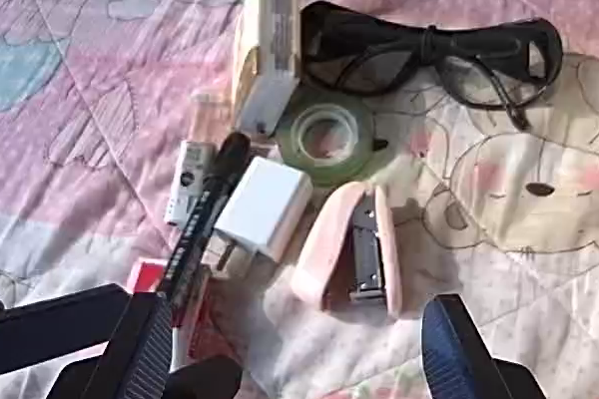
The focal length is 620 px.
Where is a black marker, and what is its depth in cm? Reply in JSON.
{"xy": [204, 214], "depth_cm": 28.2}
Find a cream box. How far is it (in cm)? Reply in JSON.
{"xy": [269, 56], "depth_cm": 28.8}
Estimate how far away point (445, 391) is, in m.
0.102
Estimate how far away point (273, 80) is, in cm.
28.7
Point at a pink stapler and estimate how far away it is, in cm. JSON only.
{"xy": [354, 250], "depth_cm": 27.1}
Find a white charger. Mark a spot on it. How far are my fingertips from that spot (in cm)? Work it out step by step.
Where the fingertips would meet: pixel (295, 319), depth ≈ 12.9 cm
White charger: pixel (263, 220), depth ≈ 27.7 cm
Forward = object depth − fingertip depth = 27.7 − 12.9 = 14.8 cm
Right of the fingertips ≈ -1.3 cm
Down from the fingertips ≈ -0.4 cm
Total distance = √(forward² + right² + down²) = √(14.8² + (-1.3)² + (-0.4)²) = 14.9 cm
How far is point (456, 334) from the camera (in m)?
0.105
